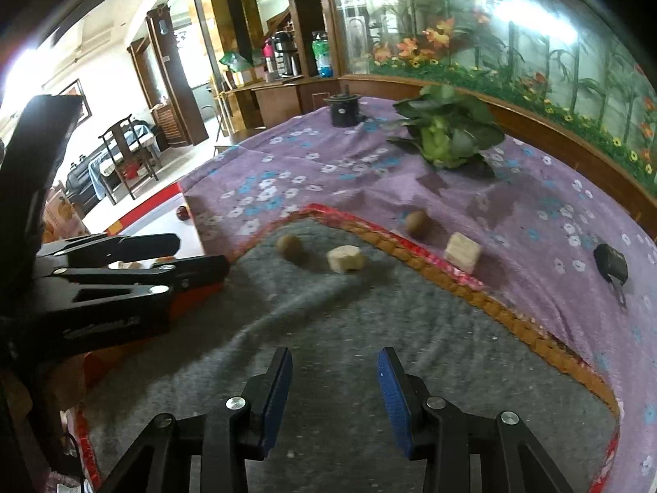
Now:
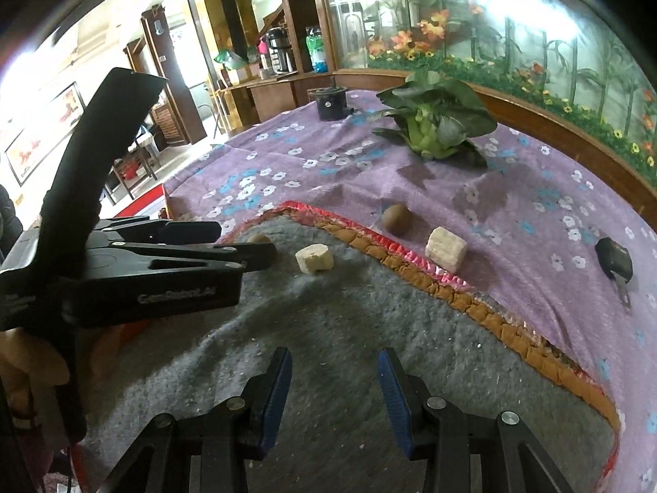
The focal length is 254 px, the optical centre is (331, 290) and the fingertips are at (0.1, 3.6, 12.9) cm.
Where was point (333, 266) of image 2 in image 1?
[364, 266]
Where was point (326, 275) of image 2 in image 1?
[357, 275]
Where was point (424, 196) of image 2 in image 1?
[442, 203]
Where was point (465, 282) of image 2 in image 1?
[481, 283]
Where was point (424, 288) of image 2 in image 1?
[446, 287]
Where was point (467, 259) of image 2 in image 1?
[482, 261]
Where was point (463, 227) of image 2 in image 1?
[477, 233]
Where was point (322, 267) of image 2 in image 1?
[354, 266]
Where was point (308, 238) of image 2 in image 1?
[337, 239]
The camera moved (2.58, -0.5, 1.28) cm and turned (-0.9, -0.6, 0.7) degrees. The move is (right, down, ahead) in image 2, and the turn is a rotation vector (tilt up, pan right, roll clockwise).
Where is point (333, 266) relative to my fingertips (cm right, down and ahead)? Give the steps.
Same point in image 1: (364, 266)
Lens distortion: small
Corrected for the turn = (364, 266) rotated by (0.9, 0.6, -0.7) degrees = (366, 262)
Shift in x = 366 - 333 = 33 px
Pixels from centre = 366 - 331 = 35 px
Depth = (focal length * move right - pixels from centre * move ahead) / shift = (254 * 2.58 - 35 * 1.28) / 33 = (655.32 - 44.8) / 33 = 610.52 / 33 = 18.5 cm
Right of the camera = (x - centre x) * depth / focal length = (333 - 331) * 18.5 / 254 = 0.1 cm
Down from the camera = (y - centre y) * depth / focal length = (266 - 290) * 18.5 / 254 = -1.7 cm
From the fingertips = (right, down, depth) - fingertips = (0.1, -1.7, 18.5) - (0.1, 3.6, 12.9) = (0.0, -5.3, 5.6) cm
If I closed now, would that point be between the fingertips? no
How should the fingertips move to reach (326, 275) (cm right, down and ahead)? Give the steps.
Same point in image 1: (357, 275)
Lens distortion: small
Corrected for the turn = (357, 275) rotated by (0.9, 0.6, -0.7) degrees = (360, 271)
Shift in x = 360 - 326 = 34 px
Pixels from centre = 360 - 331 = 29 px
Depth = (focal length * move right - pixels from centre * move ahead) / shift = (254 * 2.58 - 29 * 1.28) / 34 = (655.32 - 37.12) / 34 = 618.2 / 34 = 18.2 cm
Right of the camera = (x - centre x) * depth / focal length = (326 - 331) * 18.2 / 254 = -0.4 cm
Down from the camera = (y - centre y) * depth / focal length = (275 - 290) * 18.2 / 254 = -1.1 cm
From the fingertips = (right, down, depth) - fingertips = (-0.4, -1.1, 18.2) - (0.1, 3.6, 12.9) = (-0.5, -4.7, 5.3) cm
If I closed now, would that point be between the fingertips? no
